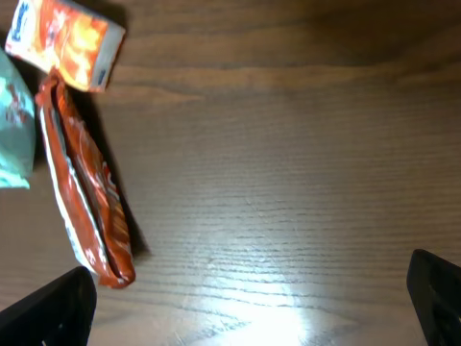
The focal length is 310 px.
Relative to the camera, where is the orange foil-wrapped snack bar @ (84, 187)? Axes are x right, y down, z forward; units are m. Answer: (-0.118, 0.012, 0.235)
